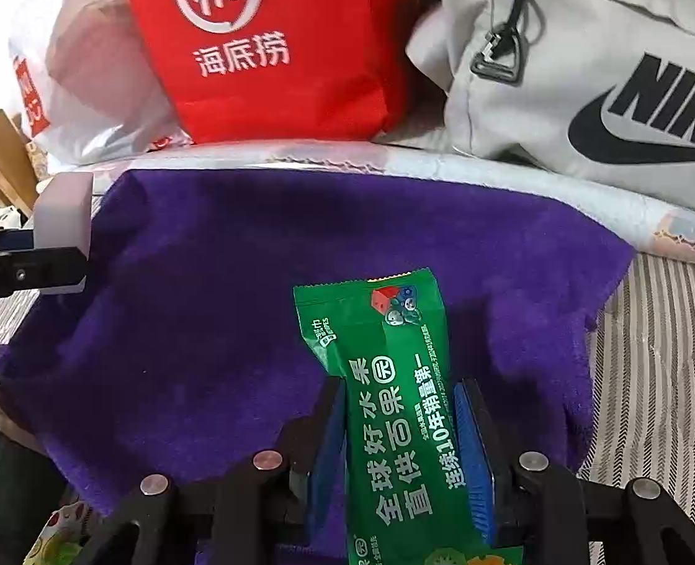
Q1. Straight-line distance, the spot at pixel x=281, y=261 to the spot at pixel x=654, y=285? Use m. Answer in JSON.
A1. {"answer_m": 0.224}

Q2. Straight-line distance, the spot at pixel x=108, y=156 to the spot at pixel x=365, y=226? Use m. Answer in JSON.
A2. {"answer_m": 0.312}

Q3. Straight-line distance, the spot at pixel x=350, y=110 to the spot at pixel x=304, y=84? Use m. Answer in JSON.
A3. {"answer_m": 0.041}

